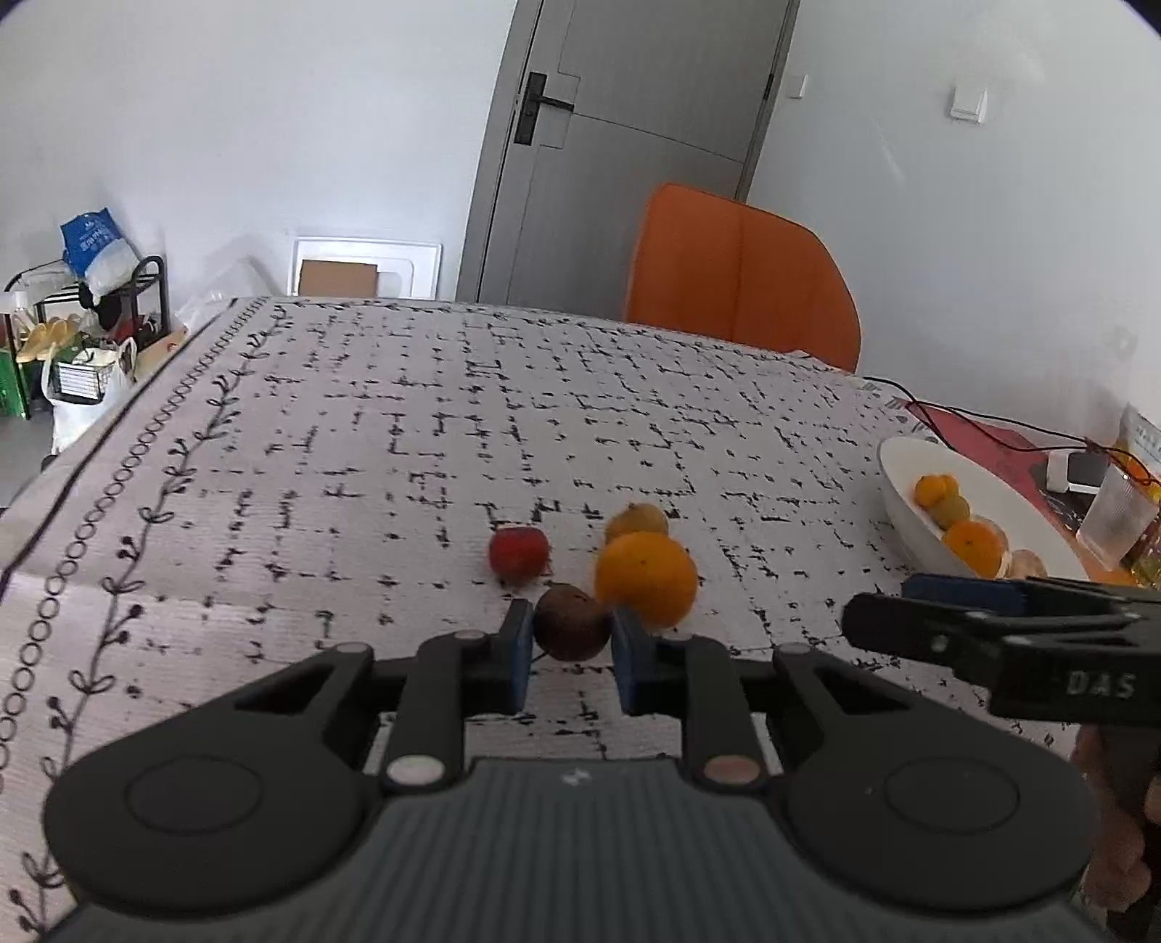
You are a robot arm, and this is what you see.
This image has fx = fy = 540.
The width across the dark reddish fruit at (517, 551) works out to 2.3 cm.
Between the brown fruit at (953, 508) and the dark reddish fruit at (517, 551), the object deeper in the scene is the brown fruit.
